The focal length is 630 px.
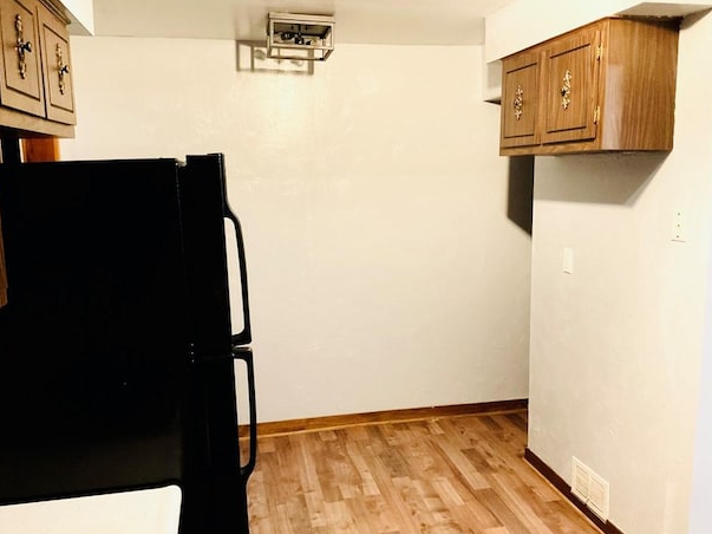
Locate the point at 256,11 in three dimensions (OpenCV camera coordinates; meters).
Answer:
(-0.46, -1.18, 2.91)

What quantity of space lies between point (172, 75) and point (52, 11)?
1616 mm

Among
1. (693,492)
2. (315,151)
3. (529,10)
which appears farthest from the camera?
(315,151)

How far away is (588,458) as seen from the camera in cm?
286

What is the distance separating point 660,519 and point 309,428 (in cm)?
209

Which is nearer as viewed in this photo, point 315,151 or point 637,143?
point 637,143

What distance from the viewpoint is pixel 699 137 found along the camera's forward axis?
2175 millimetres

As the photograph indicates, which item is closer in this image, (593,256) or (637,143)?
(637,143)

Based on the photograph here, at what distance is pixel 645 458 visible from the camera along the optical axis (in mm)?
2488

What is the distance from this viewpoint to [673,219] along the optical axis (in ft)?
7.55

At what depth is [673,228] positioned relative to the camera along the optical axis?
2300 mm

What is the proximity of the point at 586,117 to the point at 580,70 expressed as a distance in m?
0.19

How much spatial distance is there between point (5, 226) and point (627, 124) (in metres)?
2.03

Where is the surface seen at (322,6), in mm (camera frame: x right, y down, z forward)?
(-150, -1184, 2853)

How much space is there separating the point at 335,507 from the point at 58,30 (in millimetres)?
2306

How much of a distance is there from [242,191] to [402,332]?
1.32 m

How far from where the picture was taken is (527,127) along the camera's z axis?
9.16ft

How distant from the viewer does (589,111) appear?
2338 millimetres

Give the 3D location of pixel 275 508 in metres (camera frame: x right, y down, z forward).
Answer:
(-0.38, 1.15, 2.98)

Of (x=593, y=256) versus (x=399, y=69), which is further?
(x=399, y=69)

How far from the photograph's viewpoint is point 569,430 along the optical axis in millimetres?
3013

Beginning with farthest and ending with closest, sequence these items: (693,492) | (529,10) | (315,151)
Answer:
(315,151) > (529,10) > (693,492)

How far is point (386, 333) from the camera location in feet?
13.0
